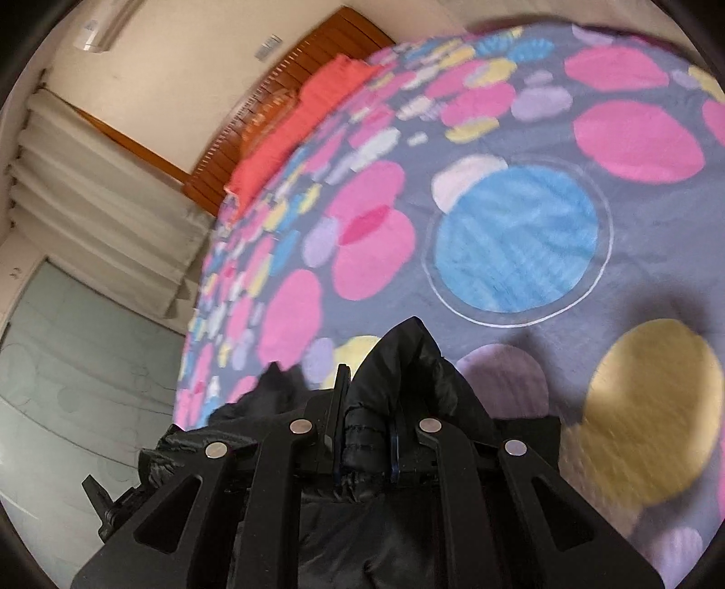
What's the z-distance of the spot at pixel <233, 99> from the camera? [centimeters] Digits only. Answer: 109.0
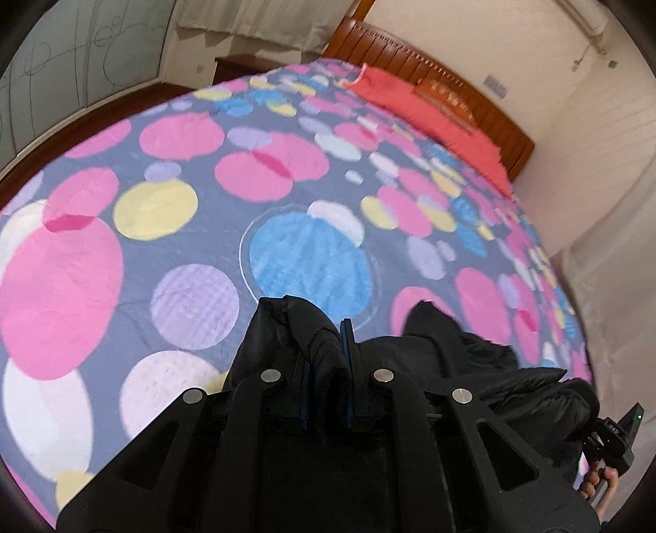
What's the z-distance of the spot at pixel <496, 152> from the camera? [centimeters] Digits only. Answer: 107.0
